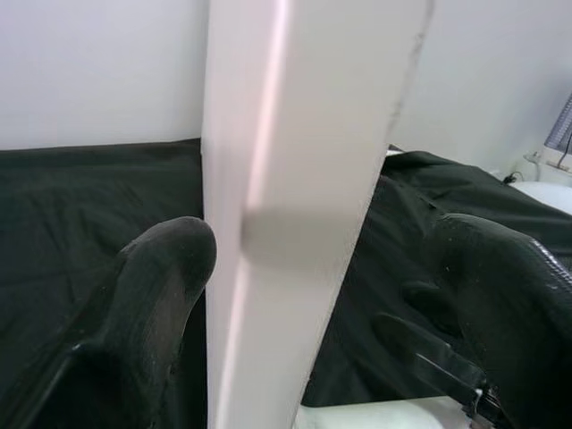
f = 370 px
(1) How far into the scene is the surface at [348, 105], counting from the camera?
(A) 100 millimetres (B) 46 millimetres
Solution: (A)
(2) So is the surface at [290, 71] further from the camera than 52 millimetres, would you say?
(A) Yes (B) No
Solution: (A)
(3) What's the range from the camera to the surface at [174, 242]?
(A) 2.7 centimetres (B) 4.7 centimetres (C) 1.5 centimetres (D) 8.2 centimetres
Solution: (D)
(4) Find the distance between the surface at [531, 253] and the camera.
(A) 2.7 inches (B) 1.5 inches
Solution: (A)
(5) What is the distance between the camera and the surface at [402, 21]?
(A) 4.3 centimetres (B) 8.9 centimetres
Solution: (B)
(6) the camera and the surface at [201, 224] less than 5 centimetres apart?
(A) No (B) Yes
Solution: (A)
